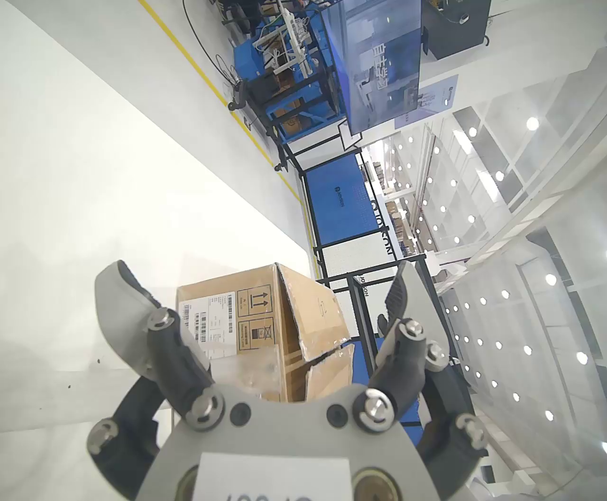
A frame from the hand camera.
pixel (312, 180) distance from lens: 400.5 centimeters
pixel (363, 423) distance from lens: 5.4 centimeters
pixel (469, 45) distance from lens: 262.6 centimeters
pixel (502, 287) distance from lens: 447.9 centimeters
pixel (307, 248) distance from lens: 336.1 centimeters
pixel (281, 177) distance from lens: 313.0 centimeters
